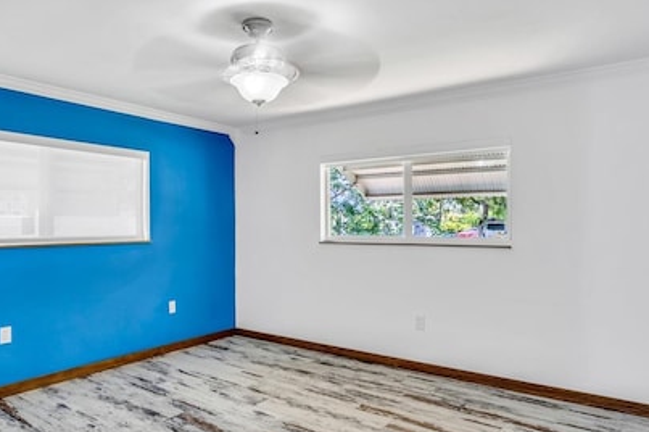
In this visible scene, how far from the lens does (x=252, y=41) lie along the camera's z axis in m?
2.66

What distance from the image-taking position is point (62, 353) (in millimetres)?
3654

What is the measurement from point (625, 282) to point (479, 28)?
6.37ft

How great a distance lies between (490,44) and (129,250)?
3.22 m

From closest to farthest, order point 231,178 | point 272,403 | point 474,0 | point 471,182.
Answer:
point 474,0 → point 272,403 → point 471,182 → point 231,178

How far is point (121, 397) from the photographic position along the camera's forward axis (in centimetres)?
333

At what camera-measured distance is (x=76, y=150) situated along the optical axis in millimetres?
3831

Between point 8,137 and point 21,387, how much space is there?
1.83 metres

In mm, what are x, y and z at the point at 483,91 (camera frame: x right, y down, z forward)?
(1188, -942, 3832)

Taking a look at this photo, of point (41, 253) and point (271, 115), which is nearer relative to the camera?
point (41, 253)

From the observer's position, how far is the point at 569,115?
3.55m

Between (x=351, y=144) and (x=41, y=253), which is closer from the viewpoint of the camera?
(x=41, y=253)

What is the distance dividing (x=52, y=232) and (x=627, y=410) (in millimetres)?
4265

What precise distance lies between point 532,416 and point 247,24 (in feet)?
9.56

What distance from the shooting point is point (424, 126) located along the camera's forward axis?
164 inches

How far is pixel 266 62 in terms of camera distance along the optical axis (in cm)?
259

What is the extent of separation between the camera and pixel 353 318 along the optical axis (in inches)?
178

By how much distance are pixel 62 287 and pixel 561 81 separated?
4.00 m

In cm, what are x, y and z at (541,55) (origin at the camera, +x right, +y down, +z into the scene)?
(131, -97, 312)

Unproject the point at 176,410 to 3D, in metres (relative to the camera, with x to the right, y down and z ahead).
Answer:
(-0.99, 1.29, 3.14)

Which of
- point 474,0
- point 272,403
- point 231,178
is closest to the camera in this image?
point 474,0

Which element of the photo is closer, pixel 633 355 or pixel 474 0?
pixel 474 0

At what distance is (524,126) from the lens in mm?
3722
